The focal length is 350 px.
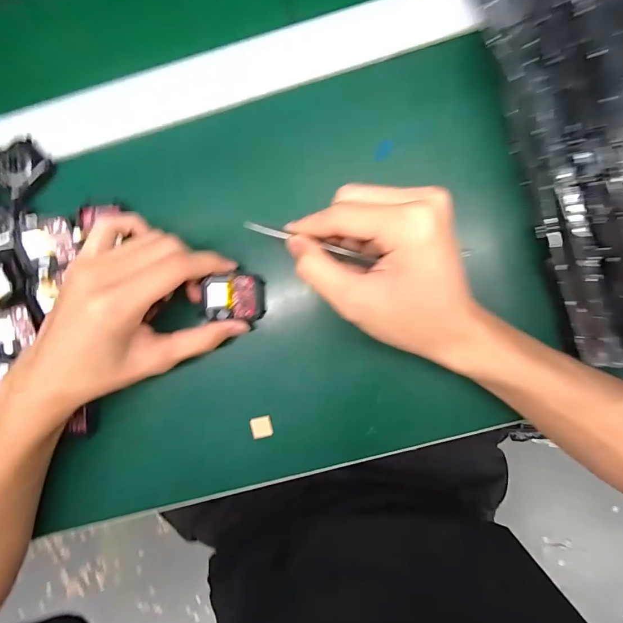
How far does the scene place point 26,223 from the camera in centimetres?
27.2

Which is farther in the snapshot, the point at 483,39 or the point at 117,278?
the point at 483,39

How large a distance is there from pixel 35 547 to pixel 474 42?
5.407ft

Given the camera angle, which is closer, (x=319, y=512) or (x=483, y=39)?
(x=483, y=39)

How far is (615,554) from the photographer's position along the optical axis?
878 millimetres

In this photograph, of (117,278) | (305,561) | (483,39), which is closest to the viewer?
(117,278)

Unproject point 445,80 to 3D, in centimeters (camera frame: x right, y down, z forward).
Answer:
(10.7, -18.4, 27.9)

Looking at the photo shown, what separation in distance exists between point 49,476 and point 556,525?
1259 mm

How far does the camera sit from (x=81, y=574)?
1.107 m

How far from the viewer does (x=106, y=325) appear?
8.17 inches

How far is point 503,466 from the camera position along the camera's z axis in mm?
467

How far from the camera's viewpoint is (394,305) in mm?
198

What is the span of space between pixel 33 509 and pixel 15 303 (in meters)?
0.167

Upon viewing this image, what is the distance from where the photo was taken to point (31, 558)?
1.098 metres

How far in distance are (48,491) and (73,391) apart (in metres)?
0.129

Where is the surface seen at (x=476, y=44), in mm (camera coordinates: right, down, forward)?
(121, -194, 255)

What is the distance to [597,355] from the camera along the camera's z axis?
240mm

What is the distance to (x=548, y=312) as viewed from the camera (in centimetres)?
26.7

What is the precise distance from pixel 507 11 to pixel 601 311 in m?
0.204

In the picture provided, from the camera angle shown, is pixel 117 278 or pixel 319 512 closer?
pixel 117 278

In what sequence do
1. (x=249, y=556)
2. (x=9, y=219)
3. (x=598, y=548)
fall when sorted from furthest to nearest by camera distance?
1. (x=598, y=548)
2. (x=249, y=556)
3. (x=9, y=219)

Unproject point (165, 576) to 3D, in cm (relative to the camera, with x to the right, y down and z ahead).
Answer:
(-45.8, 83.7, 108.0)

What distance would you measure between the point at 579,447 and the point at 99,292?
0.328 metres
